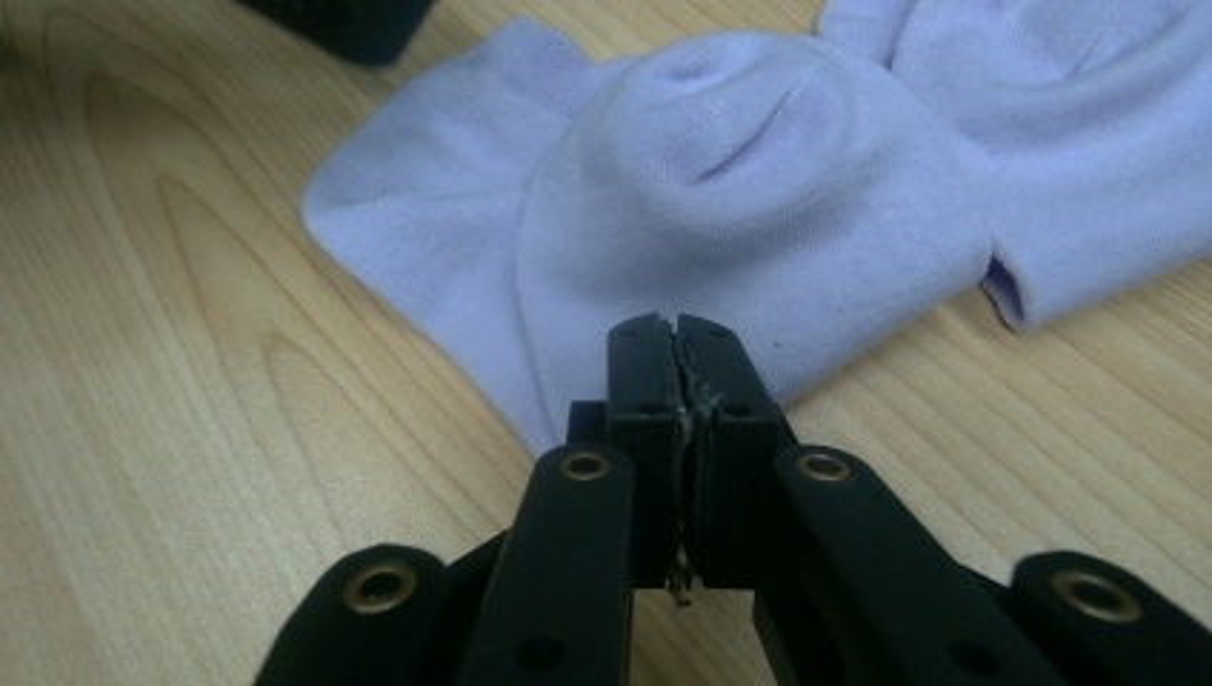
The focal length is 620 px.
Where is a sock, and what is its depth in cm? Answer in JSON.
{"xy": [750, 195], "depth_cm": 10.5}
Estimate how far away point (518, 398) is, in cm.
11.3
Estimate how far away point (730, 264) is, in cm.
10.8
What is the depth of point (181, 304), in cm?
12.3
